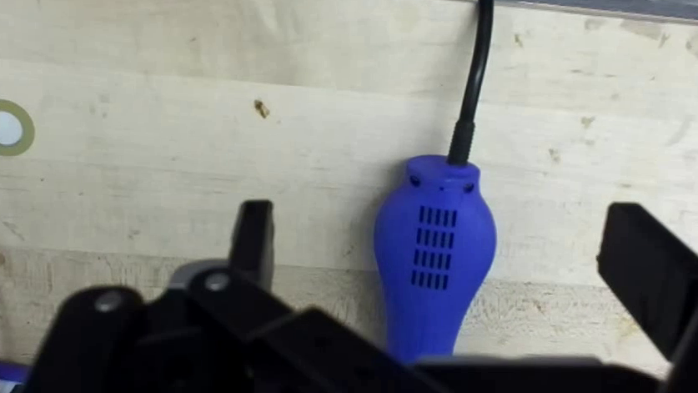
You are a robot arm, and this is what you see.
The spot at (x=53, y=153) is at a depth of 0.279 meters.
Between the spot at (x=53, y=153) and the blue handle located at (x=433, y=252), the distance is 0.180 meters.
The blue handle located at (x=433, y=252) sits 0.272 meters from the camera.
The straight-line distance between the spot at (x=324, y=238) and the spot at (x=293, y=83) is 0.079 meters.
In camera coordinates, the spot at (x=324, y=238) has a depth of 0.306 meters.
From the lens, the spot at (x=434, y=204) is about 0.266 meters away.
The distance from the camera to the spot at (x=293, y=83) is 0.276 meters.
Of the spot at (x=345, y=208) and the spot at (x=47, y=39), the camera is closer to the spot at (x=47, y=39).
